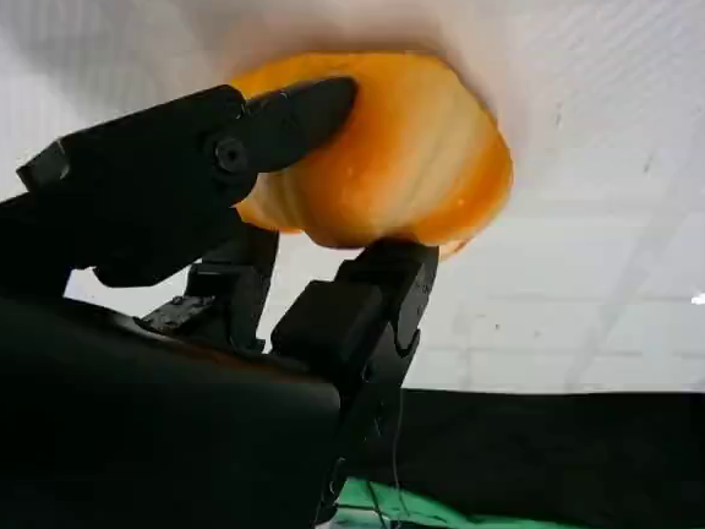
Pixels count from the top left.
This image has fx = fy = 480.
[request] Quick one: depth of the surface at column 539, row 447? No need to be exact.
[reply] The surface at column 539, row 447 sits about 66 centimetres away.
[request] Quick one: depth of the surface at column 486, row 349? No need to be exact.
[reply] The surface at column 486, row 349 sits about 36 centimetres away.
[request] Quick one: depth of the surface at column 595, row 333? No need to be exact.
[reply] The surface at column 595, row 333 sits about 31 centimetres away.
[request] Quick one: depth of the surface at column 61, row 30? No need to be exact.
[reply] The surface at column 61, row 30 sits about 16 centimetres away.
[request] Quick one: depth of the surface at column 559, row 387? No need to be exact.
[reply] The surface at column 559, row 387 sits about 41 centimetres away.
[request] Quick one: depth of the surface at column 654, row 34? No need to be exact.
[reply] The surface at column 654, row 34 sits about 13 centimetres away.
